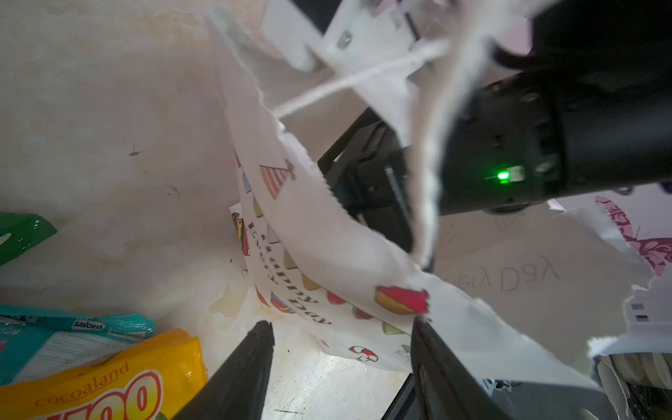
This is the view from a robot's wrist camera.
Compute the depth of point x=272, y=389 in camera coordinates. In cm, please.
25.2 centimetres
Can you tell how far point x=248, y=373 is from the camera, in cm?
7.6 centimetres
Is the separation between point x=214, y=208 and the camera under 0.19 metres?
no
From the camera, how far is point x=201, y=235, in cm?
27.3 centimetres
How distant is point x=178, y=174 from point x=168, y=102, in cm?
9.9 centimetres
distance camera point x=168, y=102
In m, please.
0.310 metres
